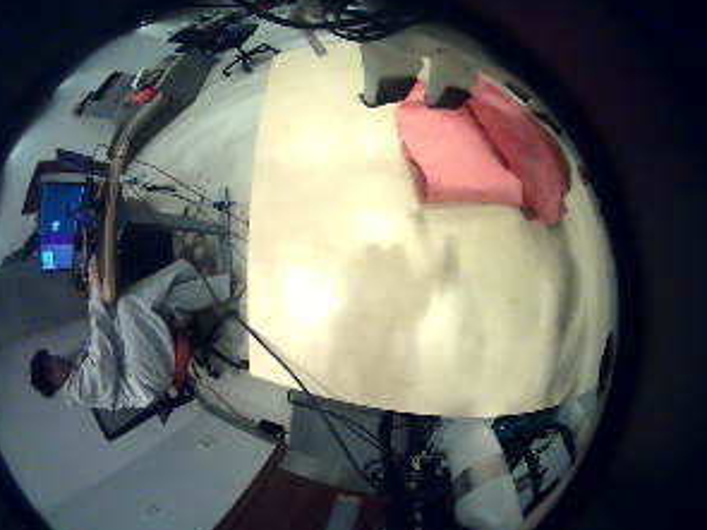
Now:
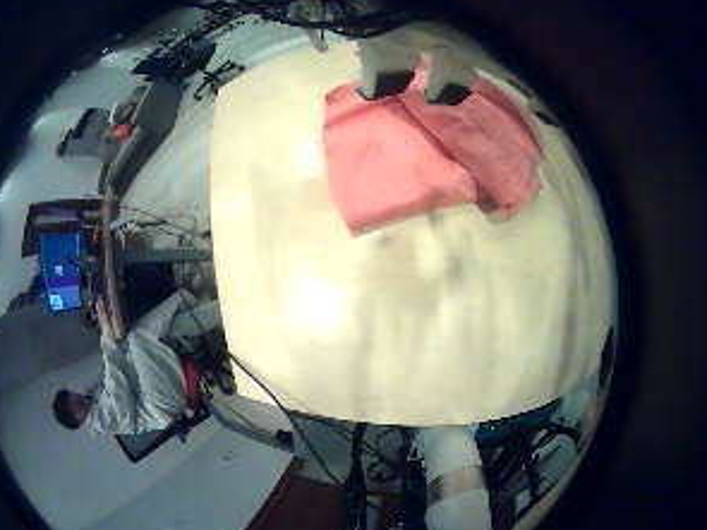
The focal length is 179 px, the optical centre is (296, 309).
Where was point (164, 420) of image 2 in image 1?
[146, 398]
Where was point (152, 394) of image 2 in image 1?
[136, 368]
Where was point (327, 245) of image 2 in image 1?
[396, 212]
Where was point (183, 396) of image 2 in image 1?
[169, 374]
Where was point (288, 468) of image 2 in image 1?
[269, 460]
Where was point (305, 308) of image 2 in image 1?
[361, 275]
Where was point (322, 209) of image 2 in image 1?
[394, 176]
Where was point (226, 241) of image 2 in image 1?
[271, 191]
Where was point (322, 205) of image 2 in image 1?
[394, 172]
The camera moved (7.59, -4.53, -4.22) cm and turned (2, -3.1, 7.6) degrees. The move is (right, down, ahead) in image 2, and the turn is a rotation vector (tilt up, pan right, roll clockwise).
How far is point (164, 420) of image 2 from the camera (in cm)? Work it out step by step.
Same point in image 1: (146, 398)
Lens distortion: too large to triangulate
Depth: about 74.1 cm
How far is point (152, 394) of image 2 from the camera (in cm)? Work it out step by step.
Same point in image 1: (136, 368)
Lens distortion: too large to triangulate
Depth: about 70.3 cm
